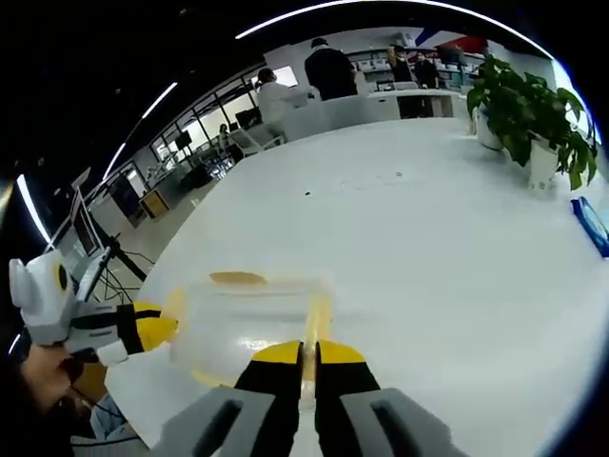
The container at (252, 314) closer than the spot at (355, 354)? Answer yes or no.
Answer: No.
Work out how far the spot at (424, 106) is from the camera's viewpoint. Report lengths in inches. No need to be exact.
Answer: 91 in.
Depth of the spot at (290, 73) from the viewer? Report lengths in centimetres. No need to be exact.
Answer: 204 cm.
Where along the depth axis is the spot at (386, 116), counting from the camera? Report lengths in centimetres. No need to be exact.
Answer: 208 cm.
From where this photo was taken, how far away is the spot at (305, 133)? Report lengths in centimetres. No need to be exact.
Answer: 90 cm.
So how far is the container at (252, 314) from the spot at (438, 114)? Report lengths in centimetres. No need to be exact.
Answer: 352 cm.
